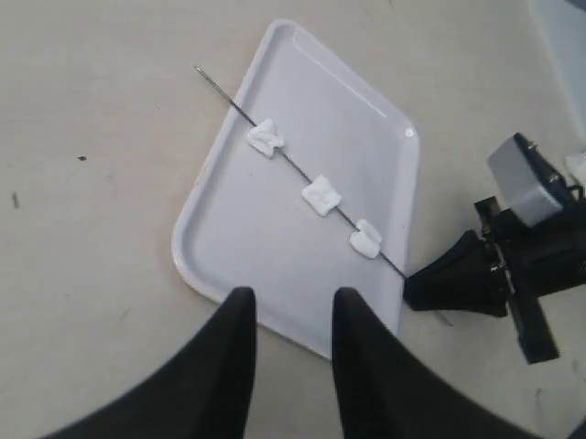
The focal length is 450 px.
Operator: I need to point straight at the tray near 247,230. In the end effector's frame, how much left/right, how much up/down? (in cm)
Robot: 3.2 cm left, then 5.8 cm down
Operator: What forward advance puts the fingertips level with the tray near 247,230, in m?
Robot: approx. 0.182 m
